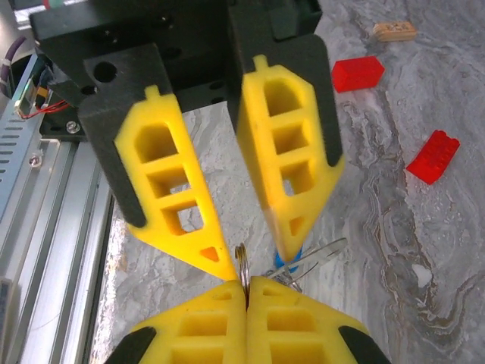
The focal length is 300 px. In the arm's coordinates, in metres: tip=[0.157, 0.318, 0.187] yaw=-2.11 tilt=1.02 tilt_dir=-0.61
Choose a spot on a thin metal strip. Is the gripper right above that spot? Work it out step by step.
Thin metal strip: pixel (48, 326)
Going straight down, the gripper lands at: (220, 342)
Gap right in the picture ≈ -0.136 m
Gap up in the picture ≈ 0.011 m
Picture right, in the arm's axes = (cos(yaw), sin(yaw)) = (cos(-2.11), sin(-2.11)) = (-0.513, -0.858)
Picture up, in the arm's axes = (-sin(yaw), cos(yaw)) = (0.858, -0.513)
Move = gap right × picture right + gap up × picture up = -0.136 × (-0.513, -0.858) + 0.011 × (0.858, -0.513) = (0.079, 0.111) m
New position = tip + move = (0.157, 0.318) + (0.079, 0.111) = (0.236, 0.429) m
Distance to move = √(0.079² + 0.111²) = 0.136 m
Lined up (within 0.02 m)? 0.136 ≥ 0.02, so no
